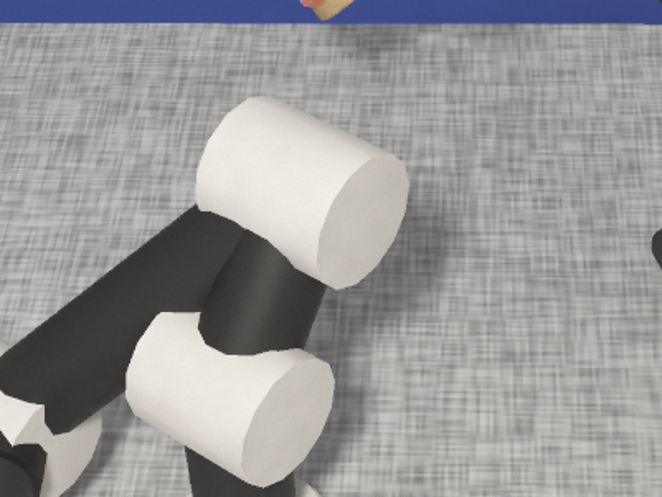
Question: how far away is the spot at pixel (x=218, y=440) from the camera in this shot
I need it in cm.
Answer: 129 centimeters

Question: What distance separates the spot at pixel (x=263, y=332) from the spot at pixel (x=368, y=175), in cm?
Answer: 13 centimeters

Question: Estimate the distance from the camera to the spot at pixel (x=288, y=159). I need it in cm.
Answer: 127 centimeters

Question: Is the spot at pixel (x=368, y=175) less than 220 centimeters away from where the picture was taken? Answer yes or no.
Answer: yes

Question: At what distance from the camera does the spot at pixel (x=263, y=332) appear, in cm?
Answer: 129 centimeters

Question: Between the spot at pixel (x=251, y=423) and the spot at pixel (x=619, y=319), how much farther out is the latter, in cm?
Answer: 37 centimeters

